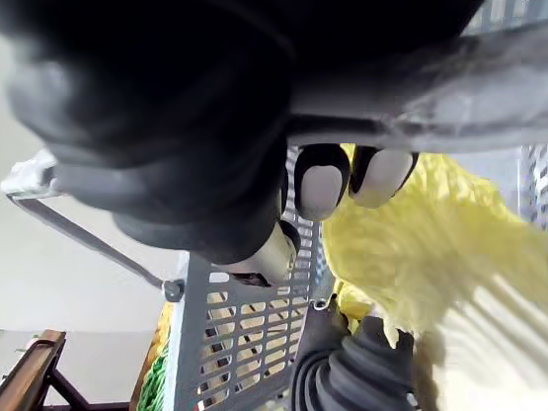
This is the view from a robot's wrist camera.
Input: Let me know the depth of the basket handle at (507, 79). Tell me briefly.
Output: The camera is 5.6 centimetres from the basket handle at (507, 79).
Input: the depth at the spot at (511, 295)? Tell me briefly.
Output: I'd say 13.7 centimetres.
Input: Tell me: the spot at (314, 174) or the spot at (220, 182), which is nearer the camera? Tell me briefly.
Output: The spot at (220, 182).
Input: Report the depth value at the spot at (183, 143). Tell me briefly.
Output: About 5.1 centimetres.
Input: What's the camera's distance to the spot at (456, 318)? Tell me briefly.
Output: Looks like 14.6 centimetres.
Input: Looking at this photo, is the spot at (182, 398) or the spot at (524, 305) farther from where the picture was taken? Tell me briefly.
Output: I think the spot at (182, 398).
